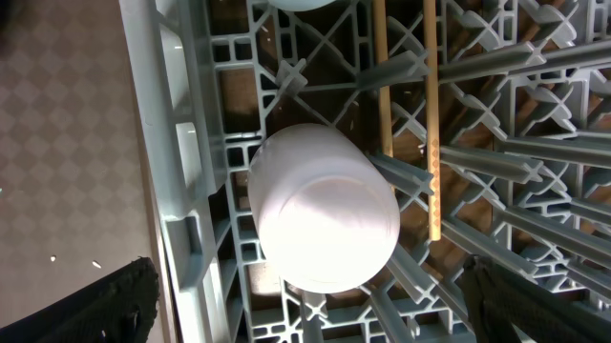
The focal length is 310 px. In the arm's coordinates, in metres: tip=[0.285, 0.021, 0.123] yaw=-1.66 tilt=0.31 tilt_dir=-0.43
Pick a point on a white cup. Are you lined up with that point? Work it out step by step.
White cup: at (323, 201)
Spot straight below the gripper: (295, 251)
Gap right in the picture ≈ 0.010 m
Gap up in the picture ≈ 0.020 m
Picture right, in the arm's axes = (cos(yaw), sin(yaw)) = (cos(-1.66), sin(-1.66)) = (-0.089, -0.996)
Picture up, in the arm's axes = (-sin(yaw), cos(yaw)) = (0.996, -0.089)
Move = gap right * picture right + gap up * picture up = 0.010 * (-0.089, -0.996) + 0.020 * (0.996, -0.089) = (0.019, -0.012) m
Goal = tip + move = (0.285, 0.021) + (0.019, -0.012) = (0.304, 0.009) m
Length of the move = sqrt(0.019^2 + (-0.012)^2) = 0.022 m
Lined up (within 0.02 m)? 0.022 >= 0.02, so no
